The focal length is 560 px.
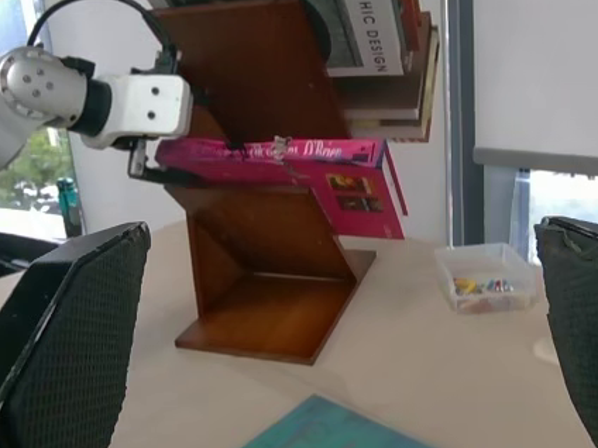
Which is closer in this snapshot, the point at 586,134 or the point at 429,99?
the point at 429,99

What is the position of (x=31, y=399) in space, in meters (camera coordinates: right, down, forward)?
(-0.030, 0.019, 0.063)

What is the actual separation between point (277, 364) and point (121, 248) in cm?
49.1

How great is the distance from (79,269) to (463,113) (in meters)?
0.954

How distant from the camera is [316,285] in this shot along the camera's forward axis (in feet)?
2.321

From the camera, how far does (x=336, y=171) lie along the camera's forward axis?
50.1cm

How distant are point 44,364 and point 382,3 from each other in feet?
1.567

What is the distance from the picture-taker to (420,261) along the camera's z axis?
74.1 centimetres

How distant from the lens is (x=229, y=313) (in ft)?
2.137

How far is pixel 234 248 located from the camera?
69.3cm

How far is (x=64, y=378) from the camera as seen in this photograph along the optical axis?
0.069m

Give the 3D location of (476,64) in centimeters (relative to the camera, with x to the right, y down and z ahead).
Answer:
(29.8, -27.0, 92.2)

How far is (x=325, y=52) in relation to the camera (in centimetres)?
55.3

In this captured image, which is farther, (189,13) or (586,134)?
(586,134)

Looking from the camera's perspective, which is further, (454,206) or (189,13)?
(454,206)

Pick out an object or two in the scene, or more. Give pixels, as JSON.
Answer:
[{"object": "wooden bookshelf", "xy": [258, 79]}]

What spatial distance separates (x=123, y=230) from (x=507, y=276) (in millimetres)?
617

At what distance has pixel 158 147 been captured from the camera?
53.3 centimetres
